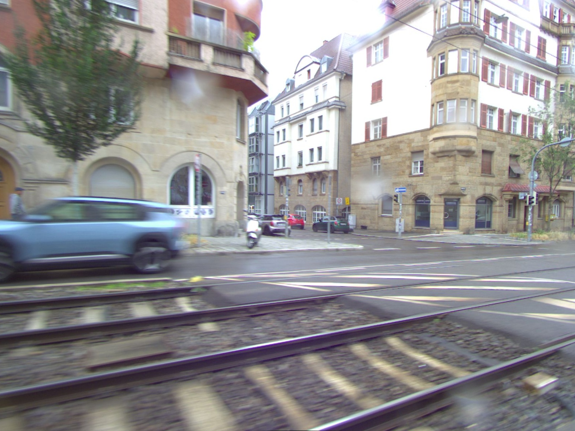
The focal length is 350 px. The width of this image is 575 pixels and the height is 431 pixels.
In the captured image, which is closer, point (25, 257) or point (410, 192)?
point (25, 257)

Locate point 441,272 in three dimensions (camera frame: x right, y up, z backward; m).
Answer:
(3.63, -1.29, -8.16)

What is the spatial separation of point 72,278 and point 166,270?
172 cm

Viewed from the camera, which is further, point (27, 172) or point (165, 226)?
point (27, 172)

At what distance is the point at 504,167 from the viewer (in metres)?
27.2

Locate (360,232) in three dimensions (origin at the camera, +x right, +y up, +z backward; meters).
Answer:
(5.38, -1.17, -25.76)

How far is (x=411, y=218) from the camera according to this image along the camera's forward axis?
2794 centimetres

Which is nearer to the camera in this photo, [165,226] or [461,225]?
[165,226]

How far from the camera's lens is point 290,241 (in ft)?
48.3

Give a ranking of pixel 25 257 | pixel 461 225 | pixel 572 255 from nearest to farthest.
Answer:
1. pixel 25 257
2. pixel 572 255
3. pixel 461 225

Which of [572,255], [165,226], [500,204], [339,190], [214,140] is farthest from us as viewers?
[339,190]

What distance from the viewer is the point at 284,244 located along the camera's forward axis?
1310 centimetres

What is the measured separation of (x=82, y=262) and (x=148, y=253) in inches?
47.2

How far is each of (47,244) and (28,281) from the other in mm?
698

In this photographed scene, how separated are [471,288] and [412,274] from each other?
1.37 meters

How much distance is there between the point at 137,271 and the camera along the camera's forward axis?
7.54m

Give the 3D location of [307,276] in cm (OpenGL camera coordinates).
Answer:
(41, -119, -726)

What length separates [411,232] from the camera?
2425 centimetres

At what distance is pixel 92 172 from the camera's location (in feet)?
46.7

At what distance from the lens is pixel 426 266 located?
901cm

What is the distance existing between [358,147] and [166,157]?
21809mm

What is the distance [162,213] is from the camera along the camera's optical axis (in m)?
9.02

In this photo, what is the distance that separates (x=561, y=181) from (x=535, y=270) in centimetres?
2880
